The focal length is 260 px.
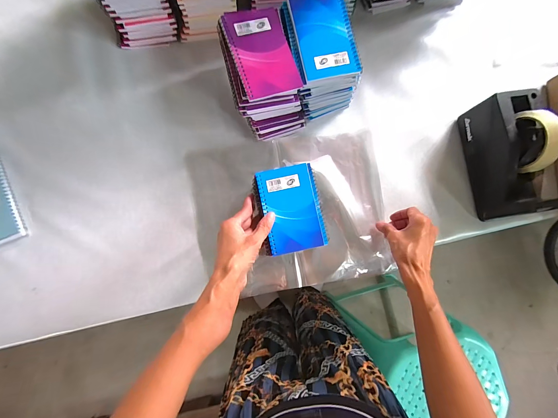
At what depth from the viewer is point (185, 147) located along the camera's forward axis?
18.53 inches

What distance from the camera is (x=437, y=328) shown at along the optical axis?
32.6 centimetres

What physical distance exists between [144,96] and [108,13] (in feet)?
0.405

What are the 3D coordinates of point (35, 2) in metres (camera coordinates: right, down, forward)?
(-0.436, -0.371, 0.494)

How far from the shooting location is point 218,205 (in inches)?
18.39

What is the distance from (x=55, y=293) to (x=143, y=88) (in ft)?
1.254

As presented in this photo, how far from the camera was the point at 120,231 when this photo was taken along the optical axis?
1.508ft

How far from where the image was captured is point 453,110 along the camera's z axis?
0.513 m

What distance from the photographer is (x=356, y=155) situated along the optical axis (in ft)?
1.597

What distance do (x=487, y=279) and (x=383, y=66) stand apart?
1.434 m

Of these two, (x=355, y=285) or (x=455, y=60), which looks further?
(x=355, y=285)

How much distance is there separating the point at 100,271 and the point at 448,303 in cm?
160.4

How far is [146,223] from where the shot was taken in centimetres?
46.3

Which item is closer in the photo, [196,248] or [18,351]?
[196,248]

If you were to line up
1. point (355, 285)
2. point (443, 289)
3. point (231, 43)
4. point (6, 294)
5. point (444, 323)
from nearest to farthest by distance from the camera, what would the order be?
1. point (444, 323)
2. point (231, 43)
3. point (6, 294)
4. point (355, 285)
5. point (443, 289)

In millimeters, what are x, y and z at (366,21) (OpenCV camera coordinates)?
(173, -369, 521)

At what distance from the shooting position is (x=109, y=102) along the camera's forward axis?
0.479 m

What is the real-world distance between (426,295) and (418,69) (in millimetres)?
438

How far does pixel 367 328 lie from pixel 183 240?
2.263ft

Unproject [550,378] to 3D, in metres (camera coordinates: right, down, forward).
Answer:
(1.433, 0.893, 1.340)

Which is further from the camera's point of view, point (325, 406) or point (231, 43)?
point (231, 43)

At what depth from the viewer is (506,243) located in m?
1.389

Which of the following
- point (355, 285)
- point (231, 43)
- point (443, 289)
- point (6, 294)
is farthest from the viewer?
point (443, 289)
